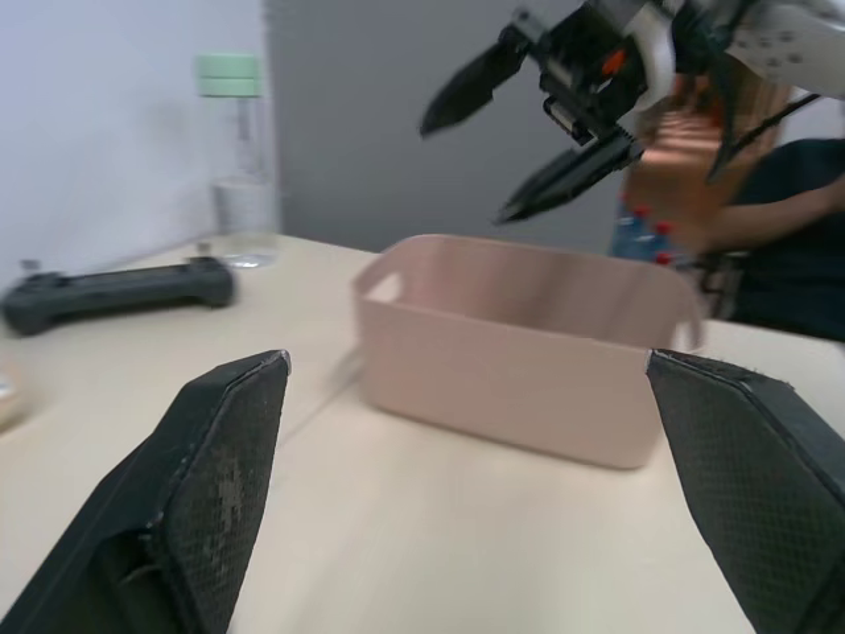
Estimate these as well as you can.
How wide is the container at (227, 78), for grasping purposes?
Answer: 6.4 cm
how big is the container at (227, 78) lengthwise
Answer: 24.2 cm
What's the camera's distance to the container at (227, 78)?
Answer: 57.7 cm
